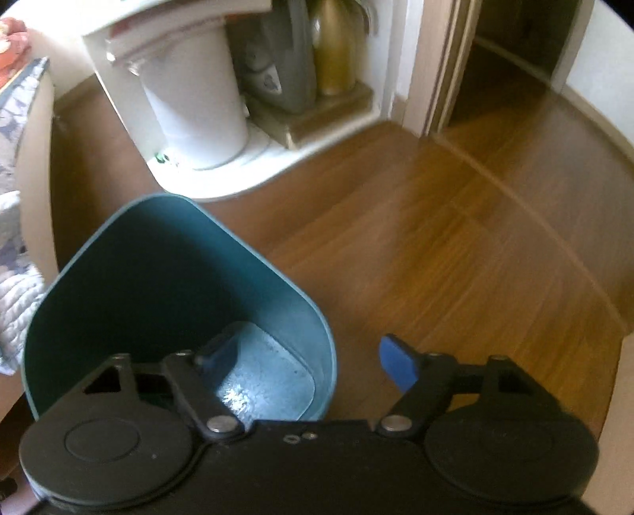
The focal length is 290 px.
What's the difference between how far the doorway @ (507, 60) is and how far the surface at (471, 99) is from the camera, in cm?
21.7 cm

how about the white cylinder @ (194, 107), is it farther than 100 cm from the camera
nope

Tell me the distance from the camera to the surface at (454, 40). [cm]
39.5 cm

Is the camera closer to the surface at (532, 199) than to the surface at (443, 344)?
nope

What depth would a depth sensor at the camera report for the surface at (307, 31), in cm?
39.9 cm

how much further is the surface at (283, 208) than the surface at (355, 329) from the cam
[cm]
10.4 cm

